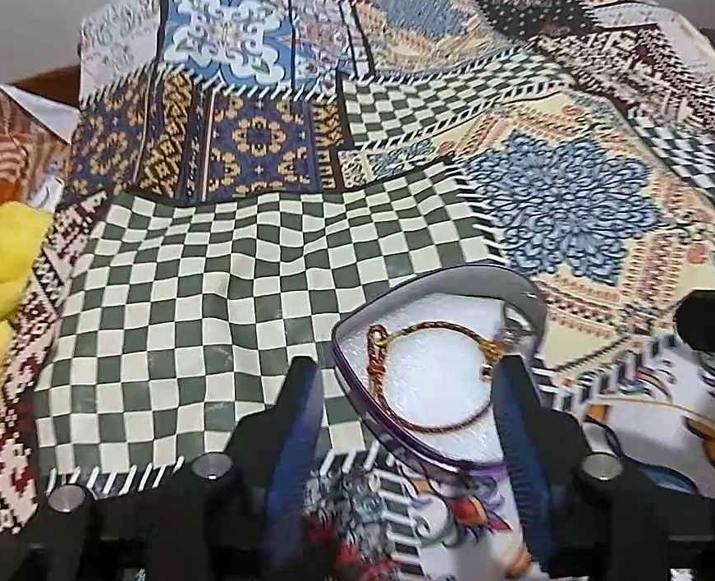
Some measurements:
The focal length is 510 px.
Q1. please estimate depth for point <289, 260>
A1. about 293mm

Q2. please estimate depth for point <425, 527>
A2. about 202mm

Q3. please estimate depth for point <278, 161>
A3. about 374mm

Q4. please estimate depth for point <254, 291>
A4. about 270mm

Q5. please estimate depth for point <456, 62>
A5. about 482mm

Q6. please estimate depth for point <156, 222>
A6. about 316mm

